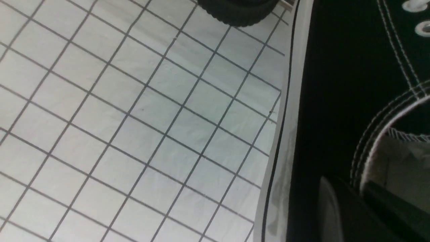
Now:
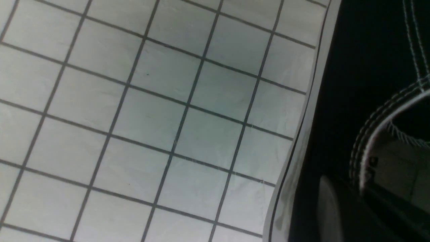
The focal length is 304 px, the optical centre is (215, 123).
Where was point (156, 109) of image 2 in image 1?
[143, 133]
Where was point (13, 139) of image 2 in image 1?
[47, 135]
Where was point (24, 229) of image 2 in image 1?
[41, 194]
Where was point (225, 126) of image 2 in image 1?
[186, 154]
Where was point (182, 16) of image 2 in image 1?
[174, 76]
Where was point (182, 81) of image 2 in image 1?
[164, 119]
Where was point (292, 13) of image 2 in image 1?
[249, 88]
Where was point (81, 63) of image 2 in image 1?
[101, 94]
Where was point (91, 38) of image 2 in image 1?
[111, 79]
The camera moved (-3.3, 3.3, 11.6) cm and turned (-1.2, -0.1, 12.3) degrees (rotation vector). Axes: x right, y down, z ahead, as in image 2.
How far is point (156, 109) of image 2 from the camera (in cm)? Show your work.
Match in image 1: (143, 133)
Lens distortion: small
Corrected for the turn = (143, 133) rotated by (1.2, 0.1, -12.3) degrees = (147, 142)
Parallax in y = 142 − 109 = 33 px
Pixels from centre = 142 − 123 = 19 px
Depth = (focal length × move down − pixels from centre × move ahead) ÷ parallax = (304 × 3.3 − 19 × 11.6) ÷ 33 = (1003.2 − 220.4) ÷ 33 = 782.8 ÷ 33 = 23.7 cm
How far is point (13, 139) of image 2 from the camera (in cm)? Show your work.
Match in image 1: (47, 135)
Lens distortion: small
Corrected for the turn = (47, 135) rotated by (1.2, 0.1, -12.3) degrees = (54, 164)
Parallax in x = 54 − 13 = 41 px
Pixels from centre = 54 − 215 = -161 px
Depth = (focal length × move right − pixels from centre × move ahead) ÷ parallax = (304 × (-3.3) − (-161) × 11.6) ÷ 41 = (-1003.2 − (-1867.6)) ÷ 41 = 864.4 ÷ 41 = 21.1 cm
